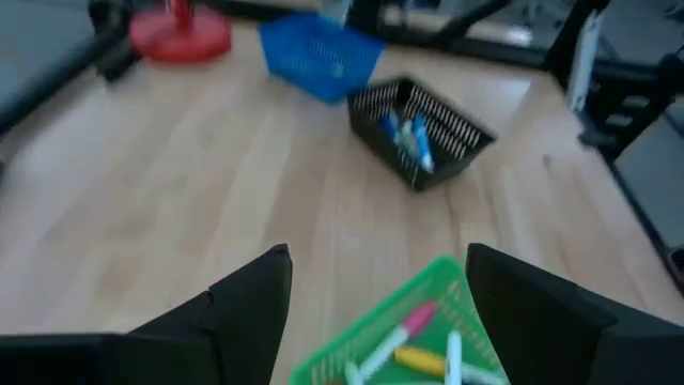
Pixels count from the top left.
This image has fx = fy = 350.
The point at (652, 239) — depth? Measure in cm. Looks like 38.1 centimetres.
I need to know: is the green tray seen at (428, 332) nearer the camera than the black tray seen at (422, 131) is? Yes.
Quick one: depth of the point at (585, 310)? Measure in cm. Looks like 6.4 centimetres.
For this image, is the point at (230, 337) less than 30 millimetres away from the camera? No.
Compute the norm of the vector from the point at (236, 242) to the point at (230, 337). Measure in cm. The distance is about 26.6 centimetres.
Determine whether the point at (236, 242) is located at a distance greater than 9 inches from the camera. Yes.
